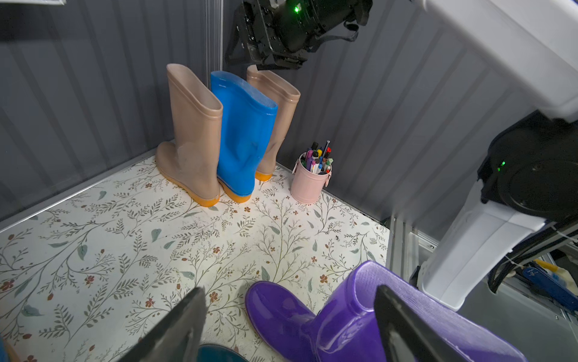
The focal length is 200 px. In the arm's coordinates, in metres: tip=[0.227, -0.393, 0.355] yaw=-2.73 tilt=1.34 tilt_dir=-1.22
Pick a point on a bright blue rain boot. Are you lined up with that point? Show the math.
Bright blue rain boot: pixel (250, 111)
Spot straight below the gripper: below the image
Gap right in the image ≈ -0.059 m
Gap up in the image ≈ 0.349 m
Image right, in the arm's axes = (cos(yaw), sin(yaw)) = (cos(-2.73), sin(-2.73)) = (-0.916, -0.400)
Image up, in the arm's axes = (-sin(yaw), cos(yaw)) = (0.400, -0.916)
Move = gap right × image right + gap up × image up = -0.059 × (-0.916, -0.400) + 0.349 × (0.400, -0.916) = (0.194, -0.296) m
Target = tip + move = (0.227, -0.393) + (0.194, -0.296) = (0.421, -0.689) m
Distance to move = √(0.194² + (-0.296)²) = 0.354 m
Lined up (within 0.02 m)? 0.354 ≥ 0.02, so no
